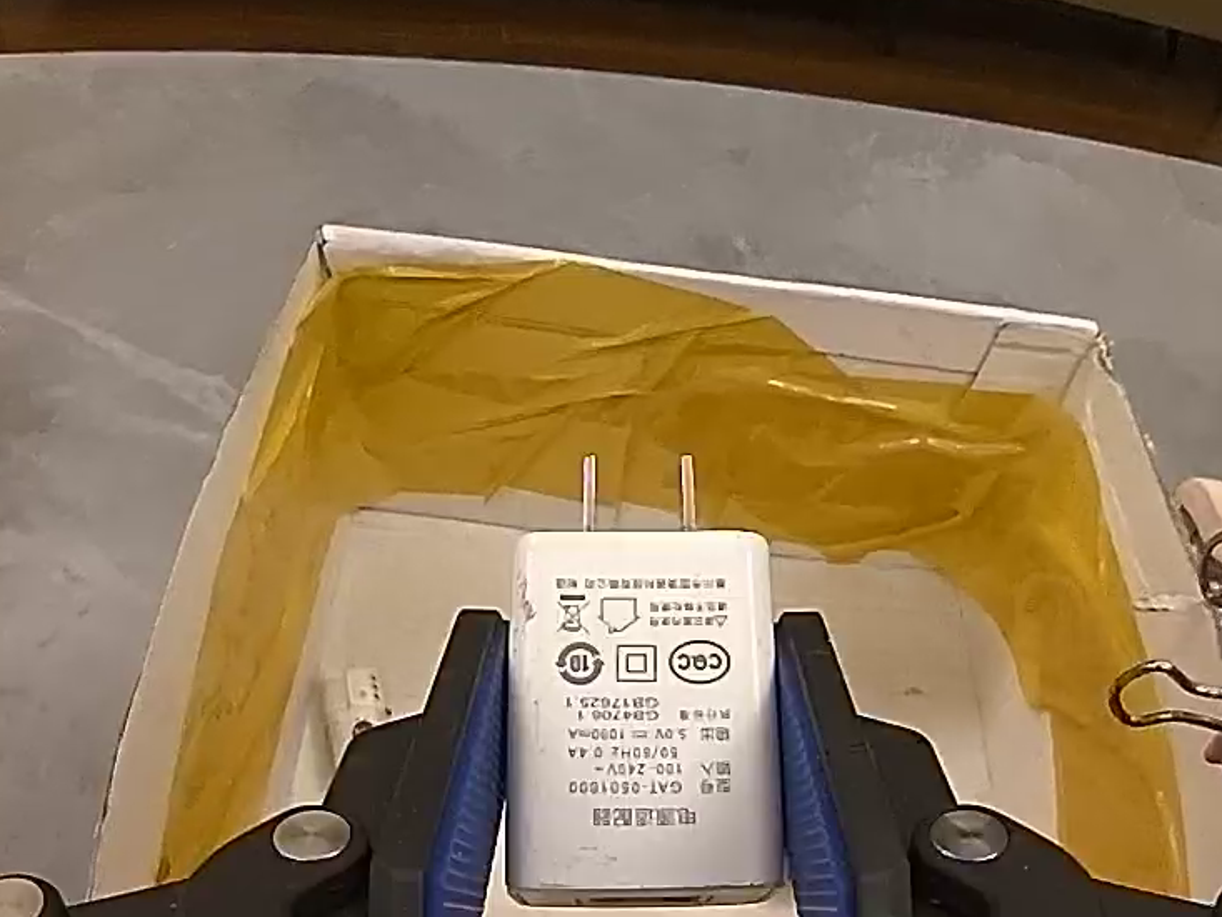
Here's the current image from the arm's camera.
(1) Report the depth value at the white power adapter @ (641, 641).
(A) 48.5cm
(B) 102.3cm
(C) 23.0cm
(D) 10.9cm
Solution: D
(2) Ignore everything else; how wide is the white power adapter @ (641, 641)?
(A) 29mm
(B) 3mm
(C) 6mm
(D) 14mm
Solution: A
